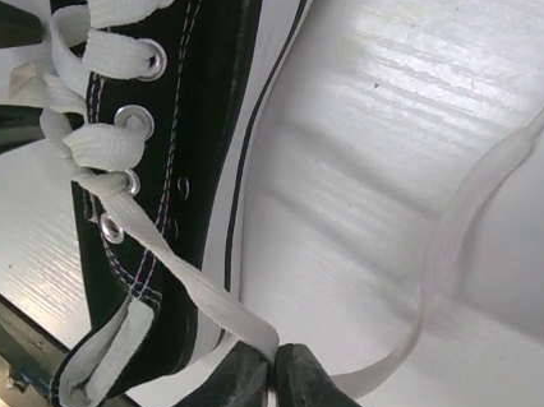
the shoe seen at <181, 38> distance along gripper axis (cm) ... 4.6
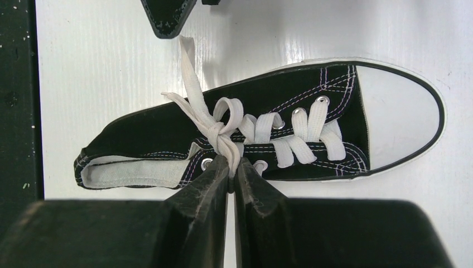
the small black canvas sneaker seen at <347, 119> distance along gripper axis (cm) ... 2.5
